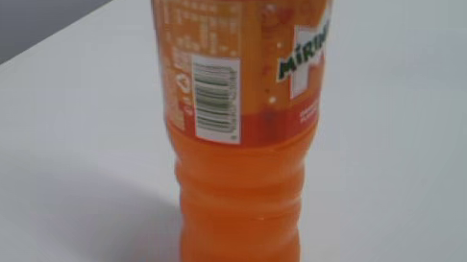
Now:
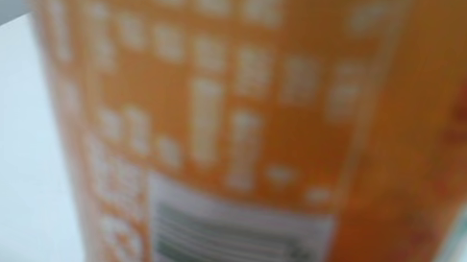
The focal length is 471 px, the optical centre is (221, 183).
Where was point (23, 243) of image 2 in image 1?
[109, 162]
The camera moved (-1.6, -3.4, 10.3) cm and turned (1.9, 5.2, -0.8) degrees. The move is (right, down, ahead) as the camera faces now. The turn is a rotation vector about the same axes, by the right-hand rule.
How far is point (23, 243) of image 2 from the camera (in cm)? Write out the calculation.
In image 1: (109, 162)
Lens distortion: small
Corrected for the turn = (109, 162) rotated by (-1.9, -5.2, 0.8) degrees = (63, 175)
Shift in y = 175 − 243 = -68 px
Pixels from centre = 175 − 183 = -8 px
Depth = (focal length × move down − pixels from centre × move ahead) ÷ shift = (471 × (-3.4) − (-8) × 10.3) ÷ (-68) = (-1601.4 − (-82.4)) ÷ (-68) = -1519 ÷ (-68) = 22.3 cm
